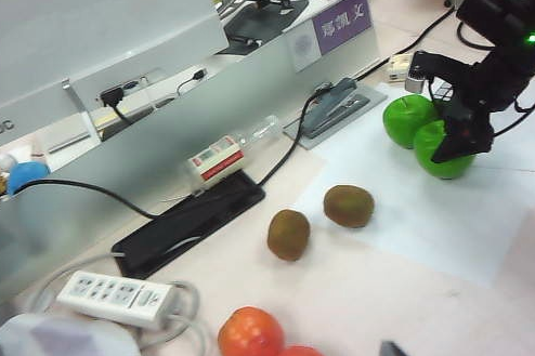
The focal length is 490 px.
With 12 o'clock as straight ahead, which is closer to the direction of the green apple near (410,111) for a viewer at the camera looking where it looks: 9 o'clock or 3 o'clock?
A. 3 o'clock B. 9 o'clock
A
Turning the photo upside down by flipping it top to bottom, on which side would the green apple appear, right or left?
A. left B. right
B
